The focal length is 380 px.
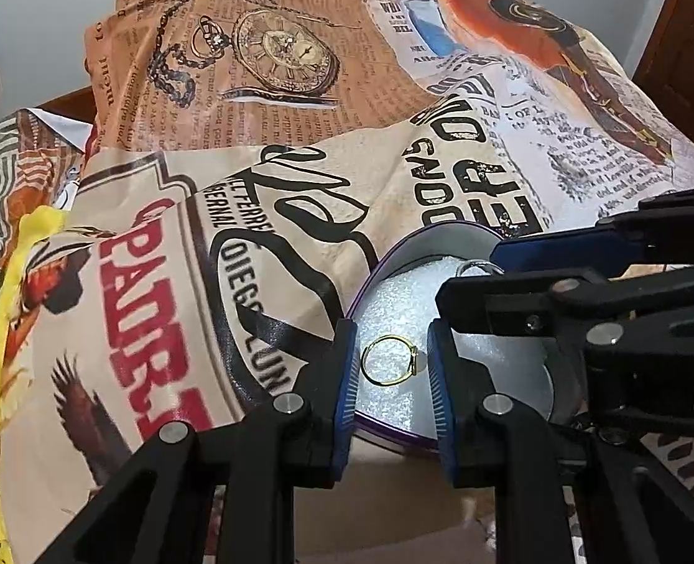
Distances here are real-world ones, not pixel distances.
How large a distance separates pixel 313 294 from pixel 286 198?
0.260 ft

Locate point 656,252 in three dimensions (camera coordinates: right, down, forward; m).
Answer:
(0.105, -0.007, 0.099)

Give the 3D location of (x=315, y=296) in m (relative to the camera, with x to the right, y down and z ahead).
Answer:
(-0.014, 0.007, 0.169)

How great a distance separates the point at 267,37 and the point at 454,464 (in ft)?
1.396

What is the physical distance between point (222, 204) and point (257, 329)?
0.285ft

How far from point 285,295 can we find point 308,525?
0.097m

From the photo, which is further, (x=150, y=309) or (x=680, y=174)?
(x=680, y=174)

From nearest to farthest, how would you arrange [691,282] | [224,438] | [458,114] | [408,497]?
[691,282] < [224,438] < [408,497] < [458,114]

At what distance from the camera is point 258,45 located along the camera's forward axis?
34.4 cm

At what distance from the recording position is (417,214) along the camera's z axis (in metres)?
0.204

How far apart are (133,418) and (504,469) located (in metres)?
0.137

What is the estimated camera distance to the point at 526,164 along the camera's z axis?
23.0cm

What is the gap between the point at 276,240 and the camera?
0.186 meters

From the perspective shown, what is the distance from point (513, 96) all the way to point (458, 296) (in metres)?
0.258

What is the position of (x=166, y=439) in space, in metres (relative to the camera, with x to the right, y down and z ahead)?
(-0.040, 0.035, 0.072)

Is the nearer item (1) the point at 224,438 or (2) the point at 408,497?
(1) the point at 224,438

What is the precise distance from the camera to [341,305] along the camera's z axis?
168mm

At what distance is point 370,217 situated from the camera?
7.58 inches

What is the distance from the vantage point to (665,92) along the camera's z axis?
127.0 centimetres

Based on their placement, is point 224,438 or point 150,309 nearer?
point 224,438

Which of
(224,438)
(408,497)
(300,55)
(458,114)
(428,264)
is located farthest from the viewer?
(300,55)

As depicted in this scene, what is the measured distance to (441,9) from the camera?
494mm

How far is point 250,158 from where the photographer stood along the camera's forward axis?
320mm
